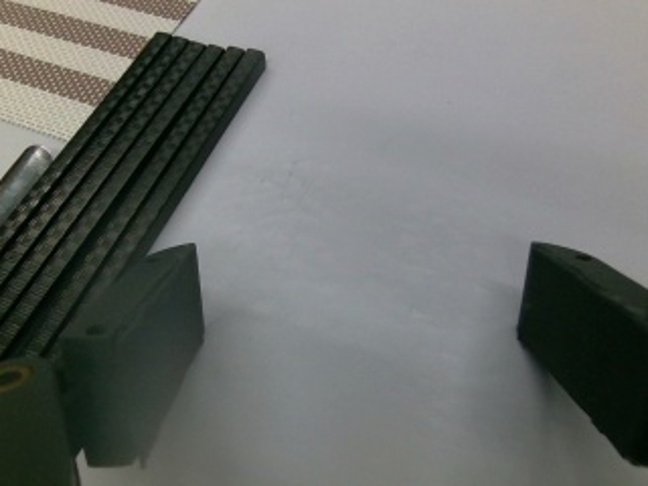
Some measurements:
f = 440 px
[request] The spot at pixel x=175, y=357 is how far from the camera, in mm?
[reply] I'd say 78 mm.
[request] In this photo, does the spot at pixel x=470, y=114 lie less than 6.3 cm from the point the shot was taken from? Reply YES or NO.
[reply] NO
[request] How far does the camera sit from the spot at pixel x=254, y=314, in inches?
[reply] Its depth is about 4.1 in.
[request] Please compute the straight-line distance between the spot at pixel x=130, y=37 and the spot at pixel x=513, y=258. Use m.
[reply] Approximately 0.144 m.
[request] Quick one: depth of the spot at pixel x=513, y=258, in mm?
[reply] 112 mm, roughly.
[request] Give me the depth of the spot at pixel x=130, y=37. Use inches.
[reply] Estimated at 6.0 in.
